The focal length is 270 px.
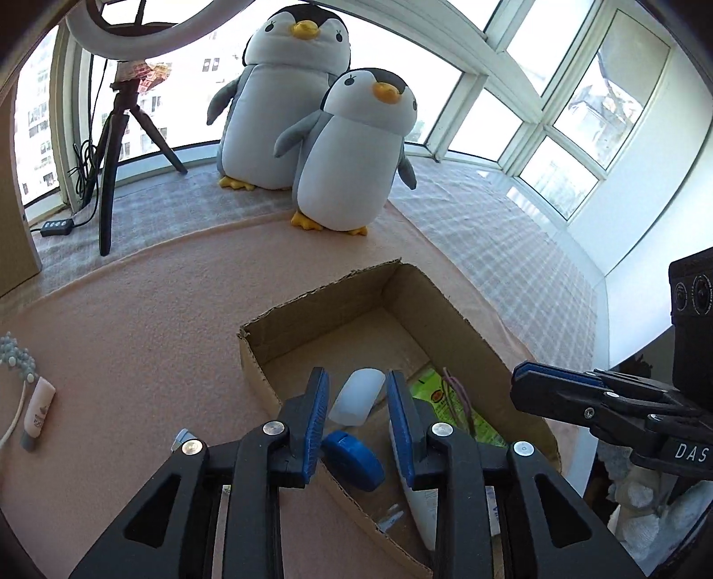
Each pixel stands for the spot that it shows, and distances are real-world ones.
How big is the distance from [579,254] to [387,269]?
1166mm

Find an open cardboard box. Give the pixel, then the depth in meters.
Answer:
(321,293), 0.203 meters

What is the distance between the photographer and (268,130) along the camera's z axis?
0.930 feet

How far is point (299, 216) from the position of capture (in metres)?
0.331

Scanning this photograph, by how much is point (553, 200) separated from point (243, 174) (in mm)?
1485

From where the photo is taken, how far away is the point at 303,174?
0.285 meters

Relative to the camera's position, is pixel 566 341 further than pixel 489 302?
Yes

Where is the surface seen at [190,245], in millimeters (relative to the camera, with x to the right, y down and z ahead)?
(-186, -65, 258)

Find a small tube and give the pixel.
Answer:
(38, 409)

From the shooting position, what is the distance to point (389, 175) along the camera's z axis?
0.965 ft

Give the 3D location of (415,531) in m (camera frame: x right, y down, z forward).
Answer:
(0.046, 0.183, 0.160)

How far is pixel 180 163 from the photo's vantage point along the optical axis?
0.309m

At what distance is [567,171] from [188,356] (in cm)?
163.3

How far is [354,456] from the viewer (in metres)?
0.146

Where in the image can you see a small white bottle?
(356, 396)

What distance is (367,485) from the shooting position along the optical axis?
146 millimetres

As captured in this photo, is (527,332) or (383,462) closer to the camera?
(383,462)

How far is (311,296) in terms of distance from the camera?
0.196m

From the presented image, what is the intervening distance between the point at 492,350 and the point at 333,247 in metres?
0.217

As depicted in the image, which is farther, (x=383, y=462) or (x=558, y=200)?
(x=558, y=200)
